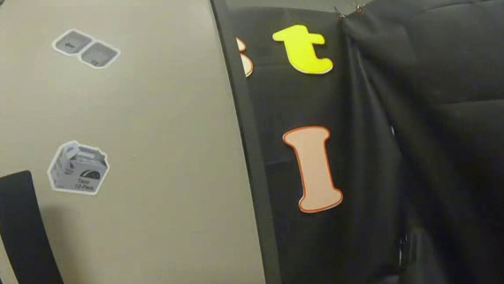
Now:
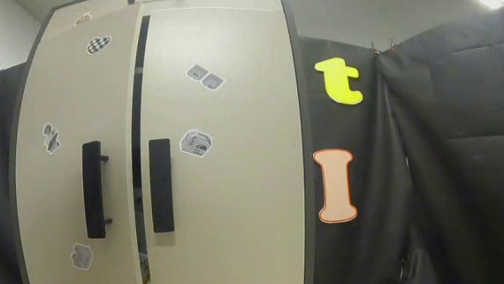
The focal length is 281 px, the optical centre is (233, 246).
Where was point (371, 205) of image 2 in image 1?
[358, 187]
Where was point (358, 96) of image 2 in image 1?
[327, 64]
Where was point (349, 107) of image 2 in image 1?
[318, 77]
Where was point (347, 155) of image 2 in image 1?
[324, 132]
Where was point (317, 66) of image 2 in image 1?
[276, 36]
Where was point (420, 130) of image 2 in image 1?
[404, 96]
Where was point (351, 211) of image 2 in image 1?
[336, 196]
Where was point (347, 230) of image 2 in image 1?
[334, 217]
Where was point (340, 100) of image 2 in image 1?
[307, 70]
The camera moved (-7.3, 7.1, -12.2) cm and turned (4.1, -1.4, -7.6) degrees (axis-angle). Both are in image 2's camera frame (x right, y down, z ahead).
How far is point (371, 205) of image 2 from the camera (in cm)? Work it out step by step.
Match in image 1: (358, 187)
Lens distortion: too large to triangulate
Depth ≈ 100.7 cm
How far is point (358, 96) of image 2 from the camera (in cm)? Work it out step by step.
Match in image 1: (327, 64)
Lens distortion: too large to triangulate
Depth ≈ 93.6 cm
